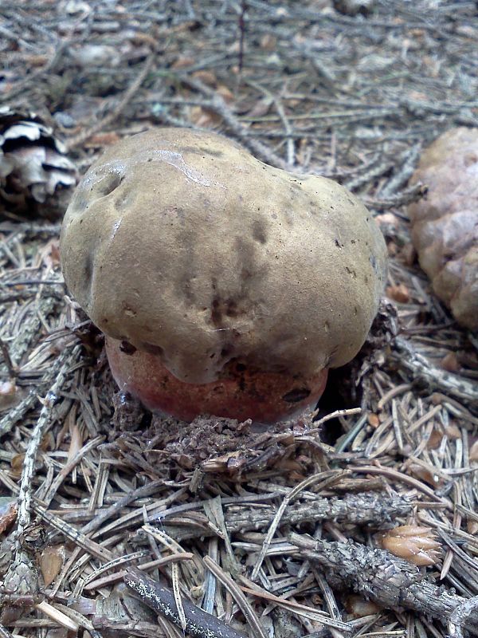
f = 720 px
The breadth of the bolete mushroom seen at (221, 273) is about 72 millimeters.
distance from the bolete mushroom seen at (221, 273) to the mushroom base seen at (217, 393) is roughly 34 millimeters
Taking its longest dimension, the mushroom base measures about 50 millimeters.
